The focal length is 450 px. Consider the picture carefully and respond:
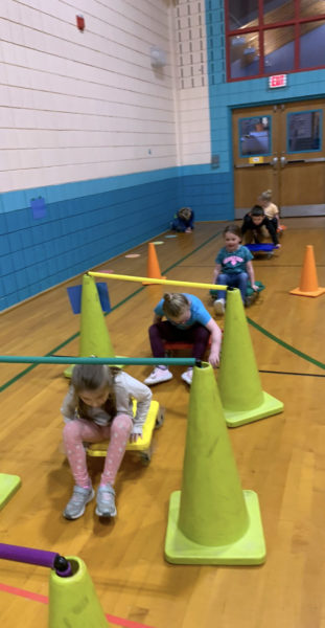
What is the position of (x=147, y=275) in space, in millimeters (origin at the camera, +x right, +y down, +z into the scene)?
(-172, -447, 5301)

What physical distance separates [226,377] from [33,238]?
10.8 ft

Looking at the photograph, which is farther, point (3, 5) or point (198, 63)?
point (198, 63)

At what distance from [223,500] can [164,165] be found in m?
7.67

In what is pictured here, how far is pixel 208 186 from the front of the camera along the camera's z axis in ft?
29.6

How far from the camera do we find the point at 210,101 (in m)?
8.57

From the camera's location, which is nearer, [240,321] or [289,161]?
[240,321]

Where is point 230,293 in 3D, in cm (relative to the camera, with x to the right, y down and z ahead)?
(34, -10, 226)

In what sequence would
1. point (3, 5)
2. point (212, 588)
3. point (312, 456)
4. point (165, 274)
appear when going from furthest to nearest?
point (165, 274)
point (3, 5)
point (312, 456)
point (212, 588)

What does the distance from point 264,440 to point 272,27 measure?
321 inches

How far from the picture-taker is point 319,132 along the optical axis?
8227mm

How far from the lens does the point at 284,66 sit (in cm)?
800

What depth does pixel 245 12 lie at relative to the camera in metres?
8.05

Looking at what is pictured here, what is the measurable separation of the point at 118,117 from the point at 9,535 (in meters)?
6.12

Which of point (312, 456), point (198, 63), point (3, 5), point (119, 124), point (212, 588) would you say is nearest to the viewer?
point (212, 588)

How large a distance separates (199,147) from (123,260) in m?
3.72

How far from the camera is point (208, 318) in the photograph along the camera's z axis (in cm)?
266

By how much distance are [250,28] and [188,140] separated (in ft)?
7.03

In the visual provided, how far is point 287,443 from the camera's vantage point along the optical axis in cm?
208

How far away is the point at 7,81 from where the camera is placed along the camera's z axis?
14.4ft

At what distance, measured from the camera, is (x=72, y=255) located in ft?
18.5

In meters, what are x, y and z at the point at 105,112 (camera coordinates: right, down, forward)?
(-0.79, -2.76, 6.20)

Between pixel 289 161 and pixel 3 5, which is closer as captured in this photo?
pixel 3 5
